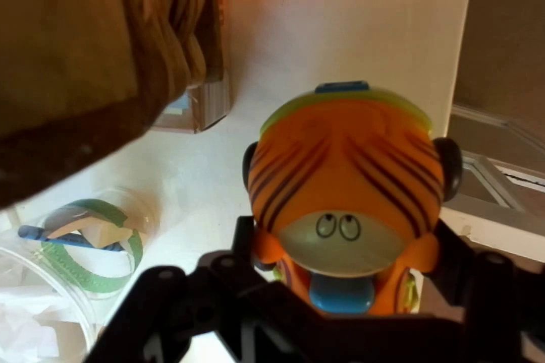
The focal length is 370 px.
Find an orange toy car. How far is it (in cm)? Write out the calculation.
Location: (350, 175)
Opposite edges: (260, 136), (437, 254)
Apparent size = √((437 − 260)² + (254 − 136)²) = 213 px
Actual size ≈ 8.2 cm
Distance from the camera = focal length × actual size / apparent size = 370 × 8.2 / 213 = 14.2 cm
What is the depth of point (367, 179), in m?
0.131
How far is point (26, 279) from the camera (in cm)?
29.6
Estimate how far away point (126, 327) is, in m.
0.090
